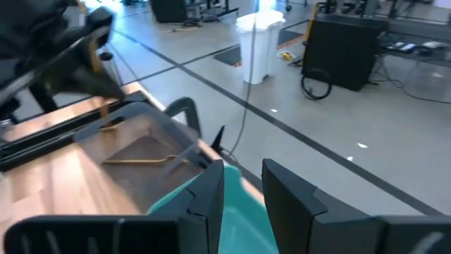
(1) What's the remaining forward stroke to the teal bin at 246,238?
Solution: 14.3 centimetres ahead.
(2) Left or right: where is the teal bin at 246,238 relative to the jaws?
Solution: For the teal bin at 246,238, it's right.
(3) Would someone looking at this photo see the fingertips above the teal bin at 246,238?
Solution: Yes.
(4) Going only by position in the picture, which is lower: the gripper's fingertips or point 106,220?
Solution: Point 106,220 is lower in the picture.
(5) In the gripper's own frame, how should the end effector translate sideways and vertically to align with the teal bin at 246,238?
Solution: The gripper should go 2.1 centimetres to the right and 19.5 centimetres down.
